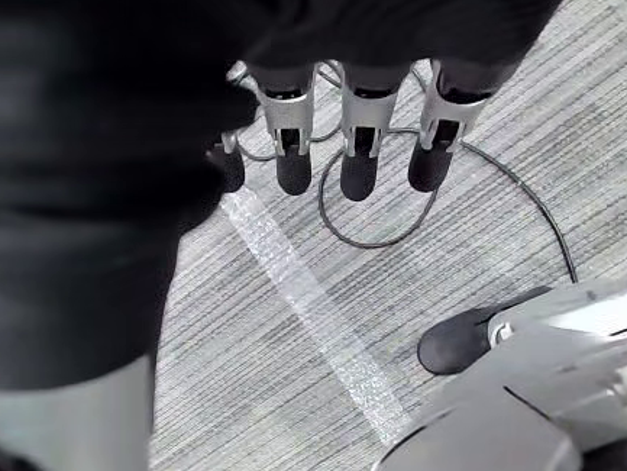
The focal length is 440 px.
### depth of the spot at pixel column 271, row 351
~24 inches

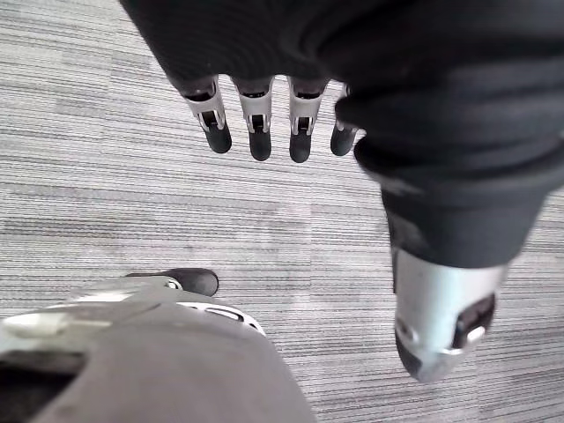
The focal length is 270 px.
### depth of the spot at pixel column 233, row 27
~3 inches

